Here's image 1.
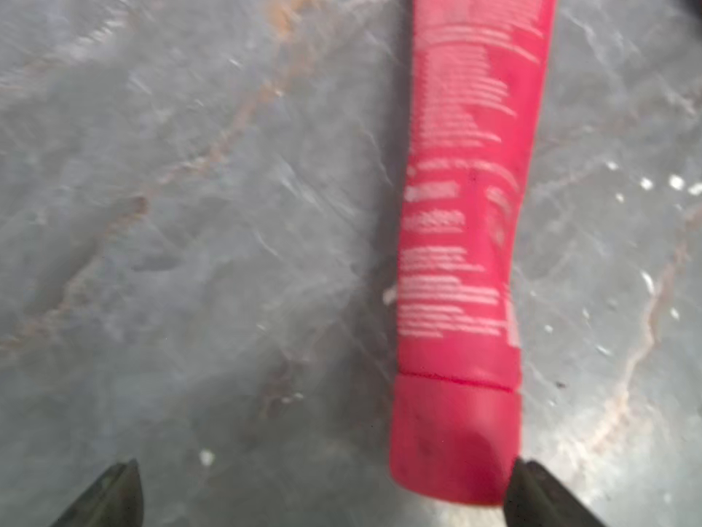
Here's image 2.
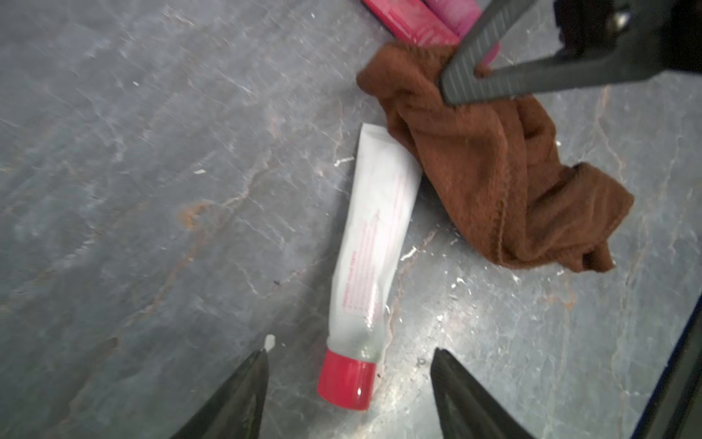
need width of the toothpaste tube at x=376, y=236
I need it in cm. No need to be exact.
Approx. 3 cm

